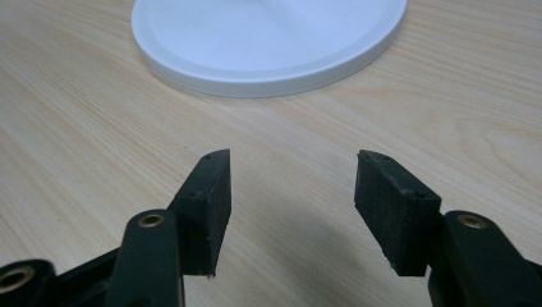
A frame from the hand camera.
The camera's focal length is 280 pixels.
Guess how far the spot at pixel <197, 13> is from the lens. Roughly 209 mm from the viewpoint.
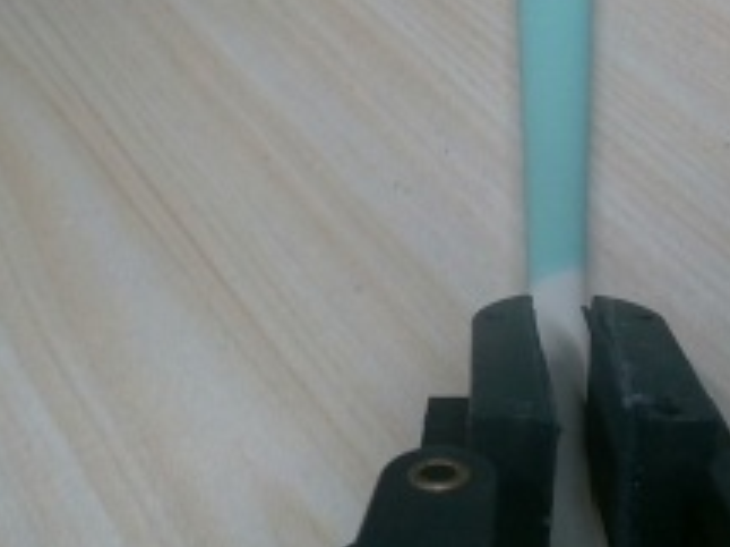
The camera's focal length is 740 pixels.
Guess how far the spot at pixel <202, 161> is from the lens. Roughly 152 mm from the viewpoint.
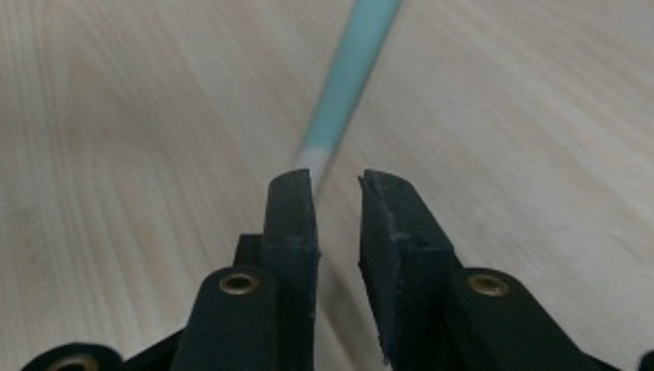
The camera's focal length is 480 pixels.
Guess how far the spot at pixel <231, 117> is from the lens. Roughly 155 mm from the viewpoint.
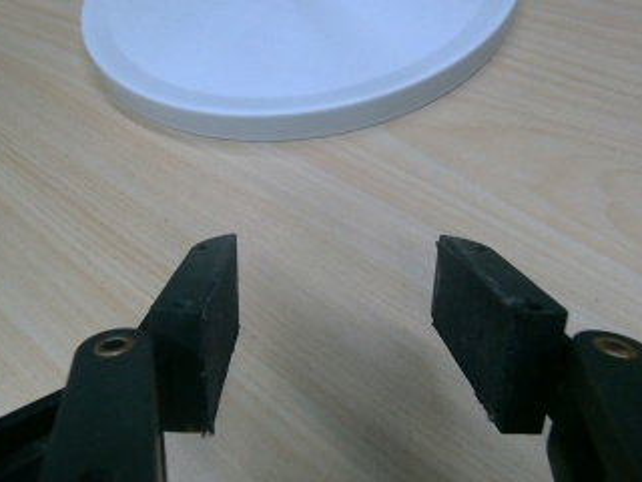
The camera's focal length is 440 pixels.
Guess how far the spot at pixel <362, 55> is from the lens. Roughly 173 mm from the viewpoint.
